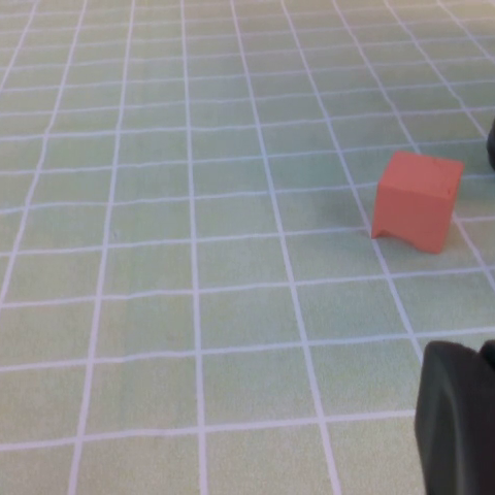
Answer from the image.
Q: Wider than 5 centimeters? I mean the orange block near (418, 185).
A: no
